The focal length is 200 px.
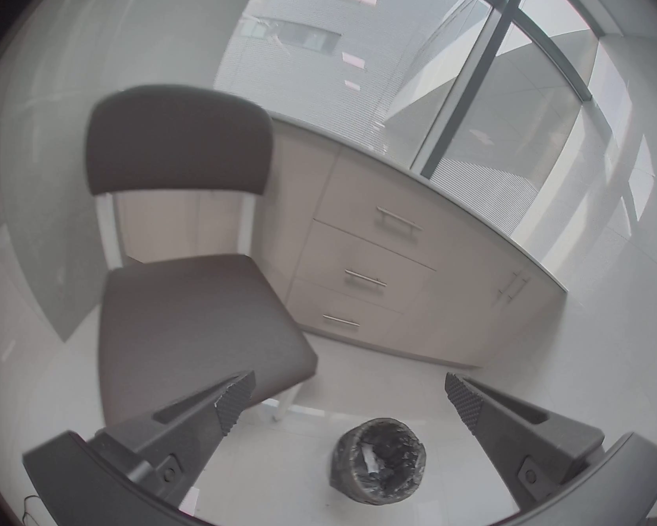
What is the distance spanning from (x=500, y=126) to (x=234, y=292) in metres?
1.38

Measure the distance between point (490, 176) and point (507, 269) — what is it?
612mm

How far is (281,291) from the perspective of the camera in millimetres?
754

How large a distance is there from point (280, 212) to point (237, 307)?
31.6cm

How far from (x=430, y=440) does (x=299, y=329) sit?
32.74 inches

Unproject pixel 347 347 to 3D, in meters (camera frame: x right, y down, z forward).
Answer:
(0.089, 0.415, 0.952)

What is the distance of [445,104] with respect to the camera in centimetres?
72.2

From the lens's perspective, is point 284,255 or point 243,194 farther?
point 284,255

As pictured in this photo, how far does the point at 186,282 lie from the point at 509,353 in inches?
58.21

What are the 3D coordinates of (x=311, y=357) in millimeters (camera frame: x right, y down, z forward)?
(-34, 176, 357)

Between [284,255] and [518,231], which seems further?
[518,231]

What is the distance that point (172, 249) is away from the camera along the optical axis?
2.266 feet

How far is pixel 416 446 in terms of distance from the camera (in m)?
0.41

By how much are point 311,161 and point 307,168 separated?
2.0 centimetres

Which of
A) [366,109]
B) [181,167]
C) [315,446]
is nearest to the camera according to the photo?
[181,167]

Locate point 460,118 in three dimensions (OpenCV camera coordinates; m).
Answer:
(0.592, -0.679, 0.711)

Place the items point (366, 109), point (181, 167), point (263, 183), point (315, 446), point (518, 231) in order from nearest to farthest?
1. point (181, 167)
2. point (263, 183)
3. point (315, 446)
4. point (366, 109)
5. point (518, 231)

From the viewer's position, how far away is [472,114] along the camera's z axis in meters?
0.73

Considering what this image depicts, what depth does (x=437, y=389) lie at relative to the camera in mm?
878

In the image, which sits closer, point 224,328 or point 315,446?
point 224,328

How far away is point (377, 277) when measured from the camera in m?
0.68

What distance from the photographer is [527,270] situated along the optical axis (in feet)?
1.96

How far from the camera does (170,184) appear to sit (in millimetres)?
341
